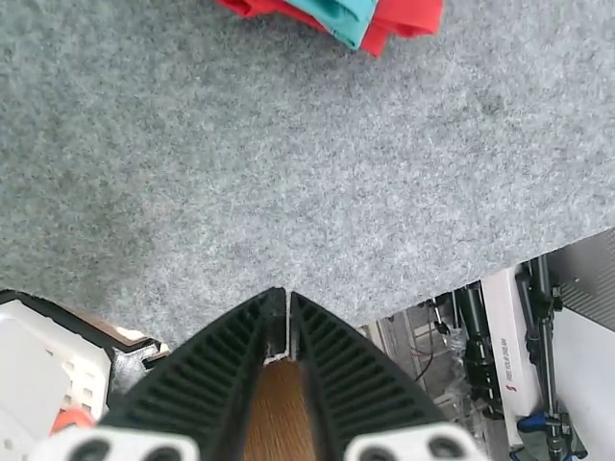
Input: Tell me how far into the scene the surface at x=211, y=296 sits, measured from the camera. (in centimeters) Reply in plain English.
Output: The camera sees the surface at x=211, y=296 at a depth of 22.9 cm.
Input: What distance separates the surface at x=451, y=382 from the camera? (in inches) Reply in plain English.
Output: Looking through the camera, the surface at x=451, y=382 is about 48.0 in away.
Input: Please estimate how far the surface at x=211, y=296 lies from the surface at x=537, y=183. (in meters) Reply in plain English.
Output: Between the surface at x=211, y=296 and the surface at x=537, y=183, the distance is 0.200 m.
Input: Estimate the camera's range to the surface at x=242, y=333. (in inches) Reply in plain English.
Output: The range from the camera to the surface at x=242, y=333 is 4.4 in.
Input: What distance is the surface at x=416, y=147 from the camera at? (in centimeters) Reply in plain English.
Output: The surface at x=416, y=147 sits 23.4 cm from the camera.
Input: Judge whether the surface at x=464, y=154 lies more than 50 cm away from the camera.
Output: No
